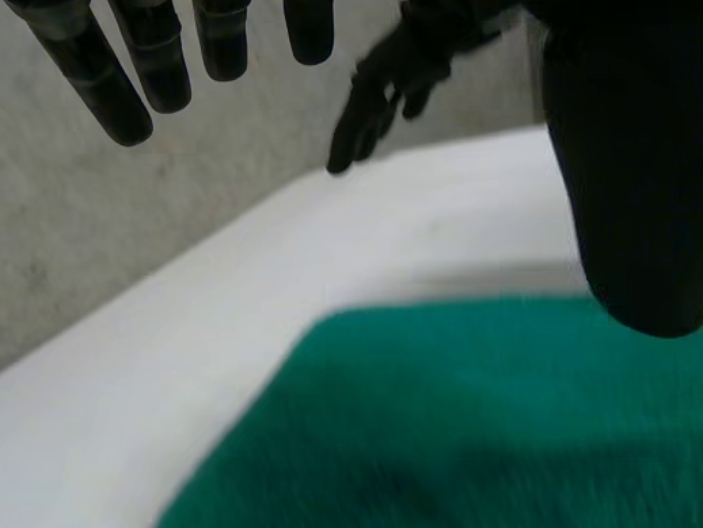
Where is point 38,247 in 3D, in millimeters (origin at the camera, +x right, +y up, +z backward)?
(-350, 18, -577)

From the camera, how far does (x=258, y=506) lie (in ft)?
0.607

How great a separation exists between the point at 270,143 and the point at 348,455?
68.6cm

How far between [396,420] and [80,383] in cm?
33.8

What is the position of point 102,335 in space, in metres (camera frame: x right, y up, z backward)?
(-0.252, -0.073, -0.526)

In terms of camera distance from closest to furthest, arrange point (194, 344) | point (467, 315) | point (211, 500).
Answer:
point (211, 500), point (467, 315), point (194, 344)

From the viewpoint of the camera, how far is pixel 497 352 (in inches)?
8.84

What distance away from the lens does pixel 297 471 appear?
19.5 centimetres

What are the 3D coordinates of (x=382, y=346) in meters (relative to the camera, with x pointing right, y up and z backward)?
(0.014, -0.038, -0.246)

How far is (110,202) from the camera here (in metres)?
0.636

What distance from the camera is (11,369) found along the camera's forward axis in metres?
0.541

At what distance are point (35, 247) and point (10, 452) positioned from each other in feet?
0.908

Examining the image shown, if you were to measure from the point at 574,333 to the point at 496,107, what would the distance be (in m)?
1.341

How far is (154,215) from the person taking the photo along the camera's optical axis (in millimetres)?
678

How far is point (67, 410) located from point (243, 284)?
0.184 metres

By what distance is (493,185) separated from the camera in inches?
19.66

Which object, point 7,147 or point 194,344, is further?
point 7,147

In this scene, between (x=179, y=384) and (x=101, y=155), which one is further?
(x=101, y=155)

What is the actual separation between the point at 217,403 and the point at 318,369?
116 mm

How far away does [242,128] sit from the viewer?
0.779 meters

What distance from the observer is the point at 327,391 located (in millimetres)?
230

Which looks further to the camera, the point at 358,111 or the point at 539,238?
the point at 539,238

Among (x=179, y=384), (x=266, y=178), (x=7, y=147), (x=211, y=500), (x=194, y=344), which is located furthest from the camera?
(x=266, y=178)
